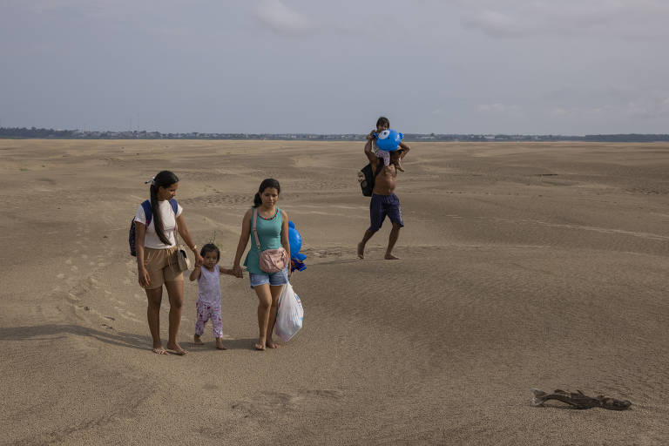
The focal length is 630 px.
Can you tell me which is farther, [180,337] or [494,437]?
[180,337]

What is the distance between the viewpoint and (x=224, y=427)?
402 cm

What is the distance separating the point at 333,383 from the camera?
4.95m

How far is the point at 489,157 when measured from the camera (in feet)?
138

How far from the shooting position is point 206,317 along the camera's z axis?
581 cm

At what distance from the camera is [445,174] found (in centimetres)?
3005

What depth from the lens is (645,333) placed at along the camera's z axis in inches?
229

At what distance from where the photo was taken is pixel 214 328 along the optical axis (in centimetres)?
576

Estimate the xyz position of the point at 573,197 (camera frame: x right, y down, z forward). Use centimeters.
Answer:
(728, -78, 1922)

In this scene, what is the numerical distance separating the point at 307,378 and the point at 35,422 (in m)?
2.01

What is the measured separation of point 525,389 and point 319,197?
605 inches

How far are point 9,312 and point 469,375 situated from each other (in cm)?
449

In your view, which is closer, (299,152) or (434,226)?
(434,226)

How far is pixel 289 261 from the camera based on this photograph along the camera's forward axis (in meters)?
5.58

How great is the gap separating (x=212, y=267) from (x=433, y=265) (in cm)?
395

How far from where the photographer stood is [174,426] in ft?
13.1

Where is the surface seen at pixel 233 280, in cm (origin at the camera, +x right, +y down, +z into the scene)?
(-141, 80, 884)

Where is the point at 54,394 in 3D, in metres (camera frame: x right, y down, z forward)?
(-1.92, 1.17, 4.32)

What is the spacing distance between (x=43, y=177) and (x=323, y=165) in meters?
16.9

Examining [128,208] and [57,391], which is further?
[128,208]

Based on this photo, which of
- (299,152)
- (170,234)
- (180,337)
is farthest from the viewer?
(299,152)

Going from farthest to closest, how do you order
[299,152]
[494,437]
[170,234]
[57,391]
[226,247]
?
[299,152], [226,247], [170,234], [57,391], [494,437]

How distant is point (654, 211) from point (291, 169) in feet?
62.9
